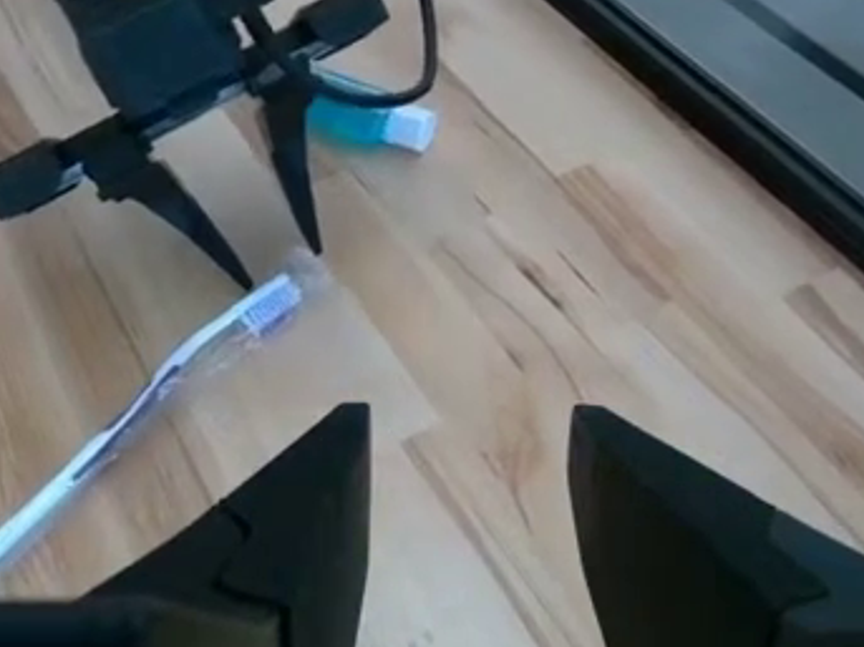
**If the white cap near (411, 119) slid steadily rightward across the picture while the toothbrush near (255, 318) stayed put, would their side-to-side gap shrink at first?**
no

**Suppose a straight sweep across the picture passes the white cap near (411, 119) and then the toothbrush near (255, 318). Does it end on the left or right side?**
left

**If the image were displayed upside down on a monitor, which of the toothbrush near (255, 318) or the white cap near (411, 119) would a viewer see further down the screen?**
the white cap

